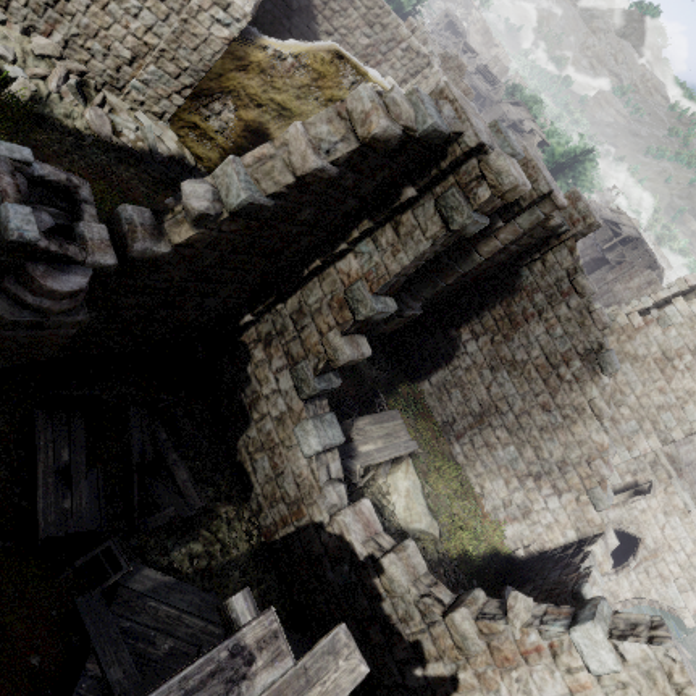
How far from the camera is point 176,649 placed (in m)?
8.90

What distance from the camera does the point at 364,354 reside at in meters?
10.2

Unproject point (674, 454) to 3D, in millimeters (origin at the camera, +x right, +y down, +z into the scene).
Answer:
(14415, 4669, 21954)

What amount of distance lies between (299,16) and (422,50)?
19.1 feet

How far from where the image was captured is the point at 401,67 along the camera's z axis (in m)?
23.7

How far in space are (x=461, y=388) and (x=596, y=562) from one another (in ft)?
21.8

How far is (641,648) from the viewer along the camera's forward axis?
23.9 feet

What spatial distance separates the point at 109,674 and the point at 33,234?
6.11 metres

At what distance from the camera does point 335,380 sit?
10.7 meters

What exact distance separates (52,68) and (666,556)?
2569 centimetres

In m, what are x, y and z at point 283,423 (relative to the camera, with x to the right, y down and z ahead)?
(-1.24, 1.49, 10.83)

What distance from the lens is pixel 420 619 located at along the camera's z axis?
366 inches

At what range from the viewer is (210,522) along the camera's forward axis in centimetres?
1069

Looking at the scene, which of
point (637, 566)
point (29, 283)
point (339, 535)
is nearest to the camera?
point (29, 283)

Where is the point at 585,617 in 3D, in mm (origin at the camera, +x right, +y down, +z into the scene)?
(3602, 4018, 7866)

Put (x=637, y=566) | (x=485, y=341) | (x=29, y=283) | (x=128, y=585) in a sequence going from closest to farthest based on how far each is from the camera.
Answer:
(x=29, y=283), (x=128, y=585), (x=485, y=341), (x=637, y=566)

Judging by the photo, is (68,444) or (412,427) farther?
(412,427)

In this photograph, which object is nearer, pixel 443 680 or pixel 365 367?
pixel 443 680

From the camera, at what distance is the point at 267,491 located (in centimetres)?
1116

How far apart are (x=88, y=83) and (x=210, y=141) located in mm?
3506

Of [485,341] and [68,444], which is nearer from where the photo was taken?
[68,444]

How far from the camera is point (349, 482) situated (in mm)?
13436

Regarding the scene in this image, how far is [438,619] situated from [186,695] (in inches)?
272
